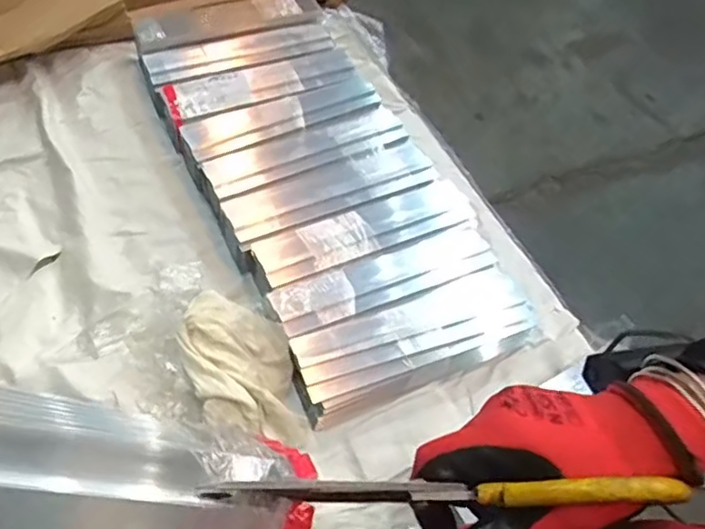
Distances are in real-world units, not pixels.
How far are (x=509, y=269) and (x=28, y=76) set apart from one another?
823mm

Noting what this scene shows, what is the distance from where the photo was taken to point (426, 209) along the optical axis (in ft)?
2.995

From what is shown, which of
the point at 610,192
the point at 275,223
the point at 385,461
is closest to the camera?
the point at 385,461

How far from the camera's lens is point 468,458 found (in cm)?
31.4

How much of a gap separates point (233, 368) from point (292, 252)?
0.189 m

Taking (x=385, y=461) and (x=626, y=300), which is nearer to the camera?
(x=385, y=461)

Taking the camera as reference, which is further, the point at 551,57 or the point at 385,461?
the point at 551,57

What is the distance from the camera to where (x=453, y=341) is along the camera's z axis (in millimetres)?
832

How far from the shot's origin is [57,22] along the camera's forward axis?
3.192 feet

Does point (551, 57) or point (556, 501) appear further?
point (551, 57)

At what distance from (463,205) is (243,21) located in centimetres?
49.4

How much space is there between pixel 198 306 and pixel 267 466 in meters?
0.490

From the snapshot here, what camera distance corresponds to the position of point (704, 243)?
68.66 inches

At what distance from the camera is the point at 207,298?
766mm

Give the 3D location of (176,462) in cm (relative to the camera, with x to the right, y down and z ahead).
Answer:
(-7.7, 8.7, 27.0)

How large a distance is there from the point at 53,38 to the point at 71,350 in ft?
1.758

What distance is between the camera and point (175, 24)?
1004mm

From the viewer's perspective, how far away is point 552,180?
1.880 m

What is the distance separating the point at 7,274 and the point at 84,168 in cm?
19.5

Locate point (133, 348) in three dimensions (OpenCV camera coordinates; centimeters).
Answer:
(-27.7, 10.6, 76.9)

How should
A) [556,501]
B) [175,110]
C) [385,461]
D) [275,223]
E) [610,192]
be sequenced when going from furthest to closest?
1. [610,192]
2. [175,110]
3. [275,223]
4. [385,461]
5. [556,501]

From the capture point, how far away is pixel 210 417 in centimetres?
72.1

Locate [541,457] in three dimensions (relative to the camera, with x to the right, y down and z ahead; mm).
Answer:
(88, 91, 303)
